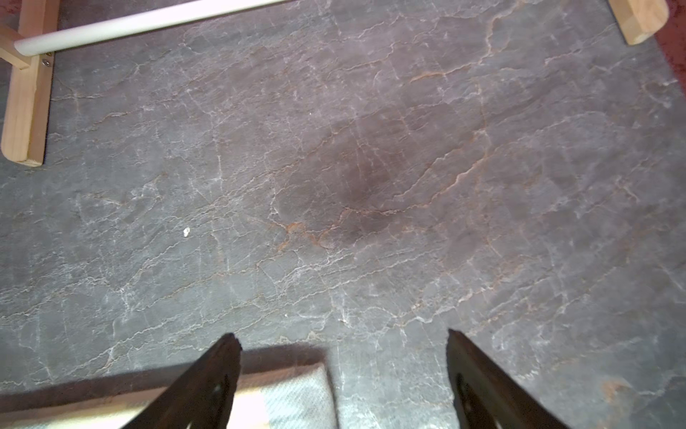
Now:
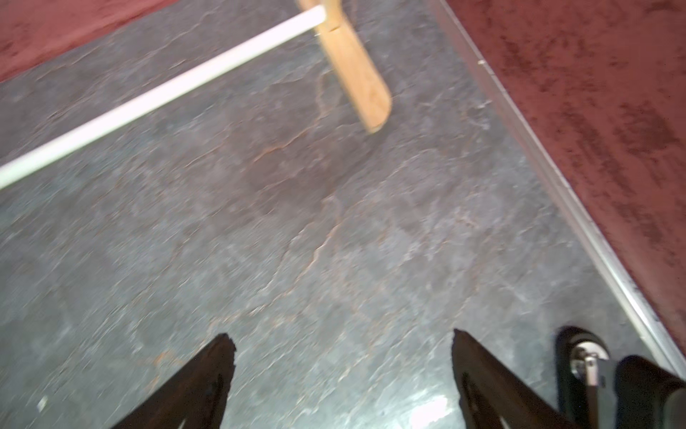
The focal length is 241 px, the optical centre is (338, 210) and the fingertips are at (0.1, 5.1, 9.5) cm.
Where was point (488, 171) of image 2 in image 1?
[662, 149]
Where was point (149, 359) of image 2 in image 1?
[283, 224]
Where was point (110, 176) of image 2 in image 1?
[279, 62]
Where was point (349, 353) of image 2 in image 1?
[473, 280]
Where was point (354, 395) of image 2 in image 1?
[471, 320]
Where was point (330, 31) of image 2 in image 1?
out of view
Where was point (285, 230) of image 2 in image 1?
[430, 149]
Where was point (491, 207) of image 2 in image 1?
[658, 185]
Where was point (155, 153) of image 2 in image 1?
[322, 52]
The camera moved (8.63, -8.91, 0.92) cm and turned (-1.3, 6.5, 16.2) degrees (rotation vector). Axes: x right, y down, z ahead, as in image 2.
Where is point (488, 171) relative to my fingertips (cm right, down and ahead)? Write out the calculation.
Match in image 1: (662, 149)
Lens distortion: small
With the camera's turn undone = (662, 149) rotated by (1.3, -6.5, -16.2) degrees = (572, 77)
Disparity in y = 77 − 171 = -94 px
Pixels from centre = 77 − 210 = -133 px
Depth = (focal length × move down − pixels from centre × move ahead) ÷ disparity = (241 × (-8.91) − (-133) × 0.92) ÷ (-94) = (-2147.31 − (-122.36)) ÷ (-94) = -2024.95 ÷ (-94) = 21.5 cm
Right of the camera ≈ 13.3 cm
Down from the camera ≈ -3.3 cm
Offset = (right, down, depth) − fingertips = (13.3, -3.3, 21.5) − (0.1, 5.1, 9.5) = (13.2, -8.4, 12.0) cm
If I closed now, would that point be between the fingertips? no
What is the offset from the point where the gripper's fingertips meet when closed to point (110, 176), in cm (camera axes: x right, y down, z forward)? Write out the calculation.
Match in image 1: (279, 62)
Lens distortion: small, but non-square pixels can throw off triangulation
Estimated depth ≈ 22.0 cm
Right of the camera ≈ -21.0 cm
Down from the camera ≈ -2.9 cm
Offset = (right, down, depth) − fingertips = (-21.0, -2.9, 22.0) − (0.1, 5.1, 9.5) = (-21.1, -8.0, 12.5) cm
If I closed now, would that point be between the fingertips? no
